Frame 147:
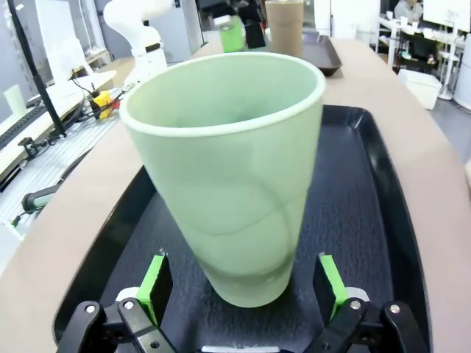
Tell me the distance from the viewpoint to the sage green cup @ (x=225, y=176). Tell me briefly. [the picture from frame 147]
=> The sage green cup @ (x=225, y=176) has a depth from the camera of 3.4 in.
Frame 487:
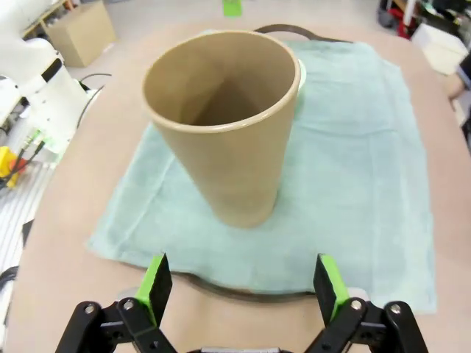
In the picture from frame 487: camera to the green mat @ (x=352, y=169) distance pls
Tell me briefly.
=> Looking through the camera, the green mat @ (x=352, y=169) is about 11.0 in away.
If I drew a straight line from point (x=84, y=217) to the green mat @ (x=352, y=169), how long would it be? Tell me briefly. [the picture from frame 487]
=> From point (x=84, y=217) to the green mat @ (x=352, y=169) it is 12.6 in.
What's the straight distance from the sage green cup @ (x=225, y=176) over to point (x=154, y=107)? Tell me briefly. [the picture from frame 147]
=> The estimated distance from point (x=154, y=107) to the sage green cup @ (x=225, y=176) is 2.6 in.
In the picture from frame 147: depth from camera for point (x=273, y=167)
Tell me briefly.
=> In camera coordinates, point (x=273, y=167) has a depth of 3.5 in.
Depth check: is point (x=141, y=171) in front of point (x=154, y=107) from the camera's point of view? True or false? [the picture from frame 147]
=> False.
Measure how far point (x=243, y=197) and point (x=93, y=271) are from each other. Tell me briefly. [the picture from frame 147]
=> Straight-line distance, point (x=243, y=197) to point (x=93, y=271): 7.5 in.
